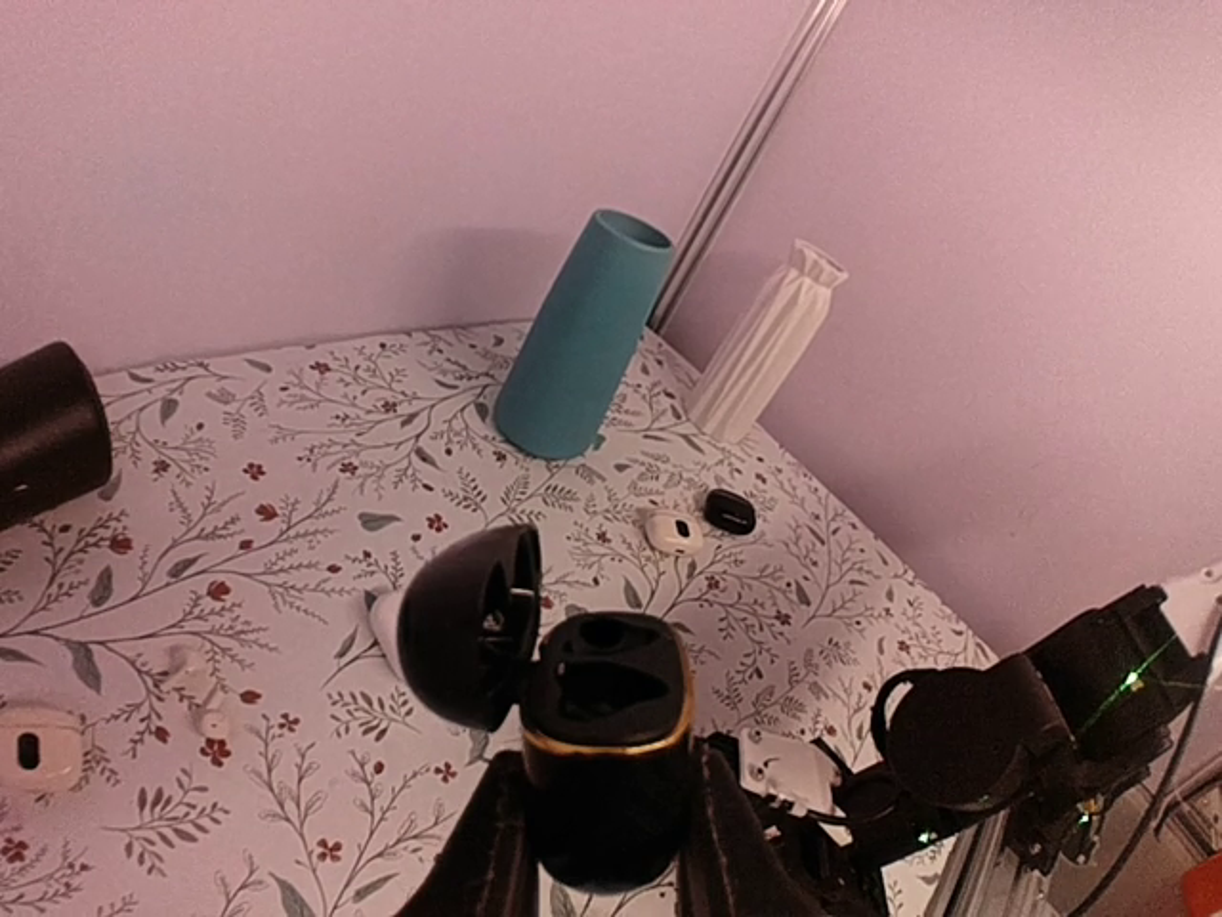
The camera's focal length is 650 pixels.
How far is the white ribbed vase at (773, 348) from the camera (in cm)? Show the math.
True span ≈ 8.0 cm
Edges: (736, 323), (796, 364)
Apparent span = √((796 − 736)² + (364 − 323)²) = 73 px
Depth = focal length × true span ÷ apparent span = 650 × 8.0 ÷ 73 = 71.2 cm
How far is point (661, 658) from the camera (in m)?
0.08
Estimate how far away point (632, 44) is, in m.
0.56
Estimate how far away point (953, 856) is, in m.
0.41
